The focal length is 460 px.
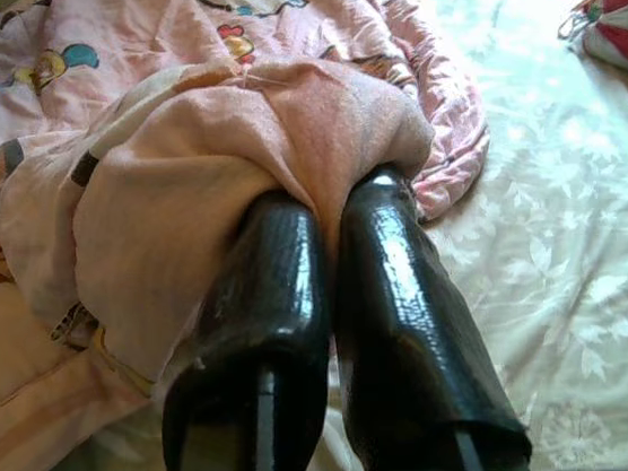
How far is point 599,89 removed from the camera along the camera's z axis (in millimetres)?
758

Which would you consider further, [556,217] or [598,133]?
[598,133]

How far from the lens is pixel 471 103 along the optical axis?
592 mm

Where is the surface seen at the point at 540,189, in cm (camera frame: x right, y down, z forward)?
(28.0, -5.8, 56.6)

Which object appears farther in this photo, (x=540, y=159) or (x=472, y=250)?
(x=540, y=159)

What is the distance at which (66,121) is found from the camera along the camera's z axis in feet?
1.669

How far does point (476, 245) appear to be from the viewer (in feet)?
1.589

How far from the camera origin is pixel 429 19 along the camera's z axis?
29.08 inches

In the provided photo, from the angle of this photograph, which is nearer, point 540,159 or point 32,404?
point 32,404

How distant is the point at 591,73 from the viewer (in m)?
0.791

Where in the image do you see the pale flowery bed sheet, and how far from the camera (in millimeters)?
(555, 261), 486 millimeters

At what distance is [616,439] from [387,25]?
65.8 centimetres

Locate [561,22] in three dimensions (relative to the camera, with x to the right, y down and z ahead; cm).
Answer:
(50.1, -43.2, 91.8)

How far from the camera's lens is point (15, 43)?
584 mm

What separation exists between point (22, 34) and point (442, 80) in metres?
0.571

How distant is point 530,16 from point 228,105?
104.6 centimetres

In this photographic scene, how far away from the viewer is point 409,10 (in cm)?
76.0

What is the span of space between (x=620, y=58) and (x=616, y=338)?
0.590 m
